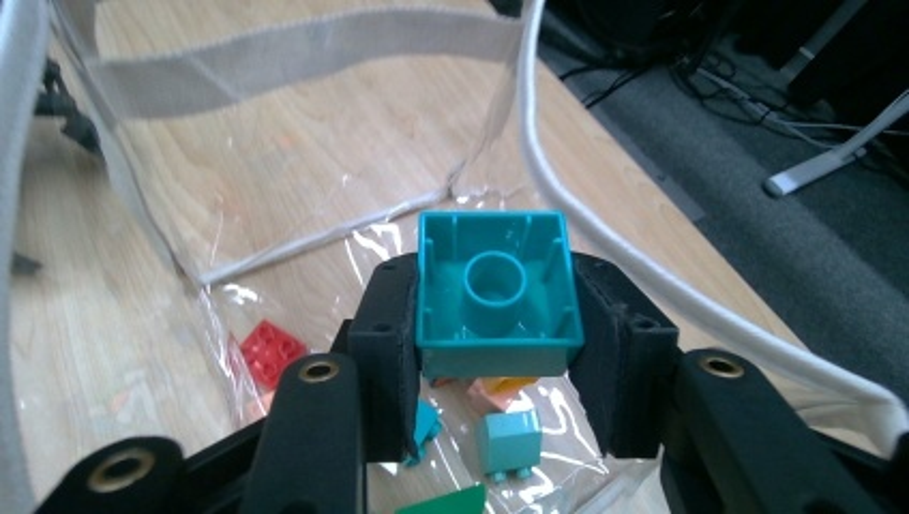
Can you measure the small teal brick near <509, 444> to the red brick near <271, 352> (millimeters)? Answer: About 146 mm.
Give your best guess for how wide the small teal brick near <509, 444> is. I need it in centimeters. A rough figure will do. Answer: About 4 cm.
